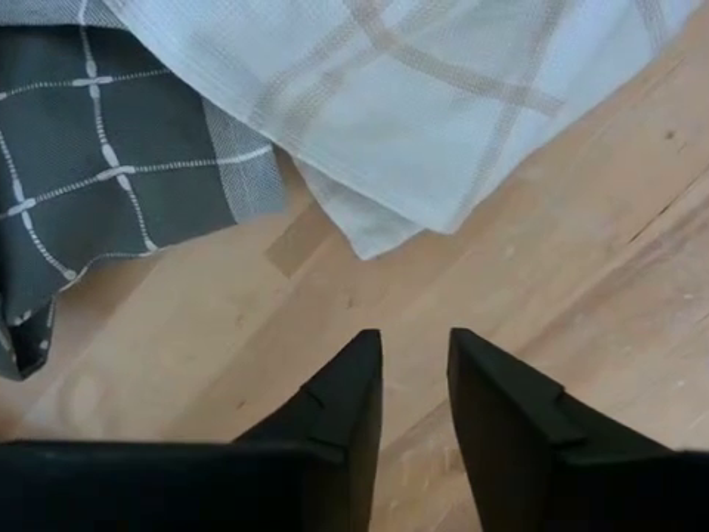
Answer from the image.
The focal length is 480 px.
Q: At what distance from the camera does the point at <446, 418> appear (centimetres)? No need to be exact. Leave out the unit.
A: 22
Q: Could you estimate how far the table at pixel <649, 266> is from the camera (centimetres)? No need to be exact. Leave out the unit.
A: 20
Q: Which has the lower depth value, the point at <578, 407> or the point at <442, 229>?
A: point at <578, 407>
Q: Checking: how far is the point at <526, 79> from my camera right now (centimetres)? No need to be exact. Leave out the unit.
A: 17
Q: Can you tell how far the point at <541, 302> is from the camera (centimetres)? No need to be exact. Leave out the unit.
A: 20
Q: How far apart, point to point, are the table at pixel <649, 266> and the point at <124, 373> (centimetres)? No need to be exact. Leave out the unit.
A: 23
